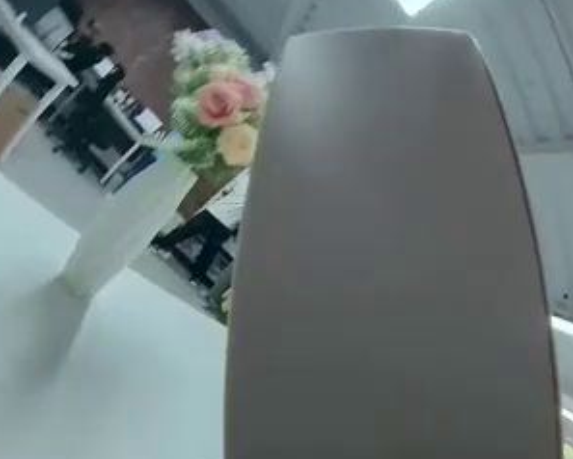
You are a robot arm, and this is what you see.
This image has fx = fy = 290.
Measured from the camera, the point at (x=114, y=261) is 38 cm away.
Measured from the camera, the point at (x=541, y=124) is 157 cm away.
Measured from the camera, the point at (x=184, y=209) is 442 cm away.
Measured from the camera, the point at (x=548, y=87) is 138 cm away.
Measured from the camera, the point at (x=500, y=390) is 5 cm away.
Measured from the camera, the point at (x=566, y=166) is 152 cm away.
